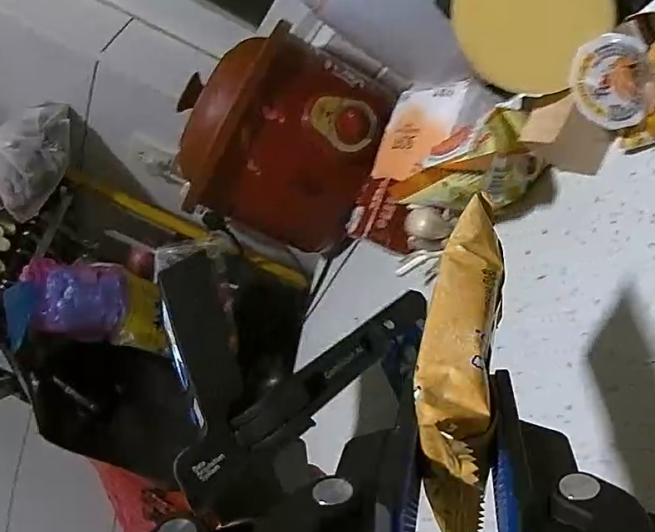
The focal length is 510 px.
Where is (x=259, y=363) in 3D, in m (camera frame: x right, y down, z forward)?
(-0.136, 0.186, 0.969)

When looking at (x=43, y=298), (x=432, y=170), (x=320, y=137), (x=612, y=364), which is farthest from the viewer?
(x=43, y=298)

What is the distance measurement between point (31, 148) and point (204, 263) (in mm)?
675

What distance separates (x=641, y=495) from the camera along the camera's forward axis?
14.9 centimetres

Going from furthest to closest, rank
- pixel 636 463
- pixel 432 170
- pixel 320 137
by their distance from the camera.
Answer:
1. pixel 320 137
2. pixel 432 170
3. pixel 636 463

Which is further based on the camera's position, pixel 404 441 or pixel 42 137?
pixel 42 137

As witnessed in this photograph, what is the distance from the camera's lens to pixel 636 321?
7.28 inches

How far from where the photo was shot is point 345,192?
0.498 m

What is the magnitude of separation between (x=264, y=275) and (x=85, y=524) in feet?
2.797

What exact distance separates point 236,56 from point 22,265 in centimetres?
56.3

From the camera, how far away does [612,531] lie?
0.056 metres

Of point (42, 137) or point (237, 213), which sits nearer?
point (237, 213)

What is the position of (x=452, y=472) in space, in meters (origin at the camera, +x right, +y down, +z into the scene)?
(0.022, 0.040, 0.089)

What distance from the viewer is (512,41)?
0.778 feet

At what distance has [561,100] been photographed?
23.9 cm

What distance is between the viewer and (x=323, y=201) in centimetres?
50.4

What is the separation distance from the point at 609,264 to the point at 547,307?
42 mm

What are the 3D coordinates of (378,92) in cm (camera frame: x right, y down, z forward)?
(4.8, -18.1, 51.1)

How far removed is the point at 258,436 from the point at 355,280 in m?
0.293

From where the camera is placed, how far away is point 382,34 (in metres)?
0.337

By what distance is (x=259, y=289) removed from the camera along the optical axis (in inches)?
39.39

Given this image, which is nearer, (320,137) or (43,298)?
(320,137)

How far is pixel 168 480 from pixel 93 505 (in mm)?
569
